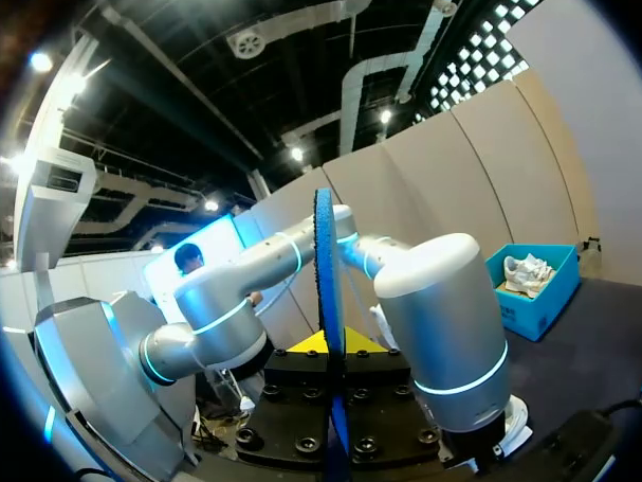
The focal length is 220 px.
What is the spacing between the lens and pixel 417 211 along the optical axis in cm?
192.6

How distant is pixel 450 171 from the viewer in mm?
1772

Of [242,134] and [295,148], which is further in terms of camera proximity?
[295,148]

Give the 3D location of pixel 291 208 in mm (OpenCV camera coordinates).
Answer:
(-275, -303, 2035)

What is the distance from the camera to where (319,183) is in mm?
1979

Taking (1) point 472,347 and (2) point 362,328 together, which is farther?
(2) point 362,328

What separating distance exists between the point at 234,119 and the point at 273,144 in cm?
161.8

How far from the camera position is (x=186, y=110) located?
3172 mm

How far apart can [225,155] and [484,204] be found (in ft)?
16.562

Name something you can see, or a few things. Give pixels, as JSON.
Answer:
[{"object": "insole", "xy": [325, 273]}]

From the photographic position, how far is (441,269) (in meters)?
0.128

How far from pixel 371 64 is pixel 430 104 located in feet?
6.439

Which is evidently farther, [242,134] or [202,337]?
[242,134]

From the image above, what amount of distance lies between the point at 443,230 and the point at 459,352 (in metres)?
2.053

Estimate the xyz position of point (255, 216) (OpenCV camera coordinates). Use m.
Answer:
(-0.643, -0.238, 2.107)

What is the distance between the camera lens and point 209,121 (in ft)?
12.584

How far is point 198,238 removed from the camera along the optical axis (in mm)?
1710

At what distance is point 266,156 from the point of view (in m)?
5.845
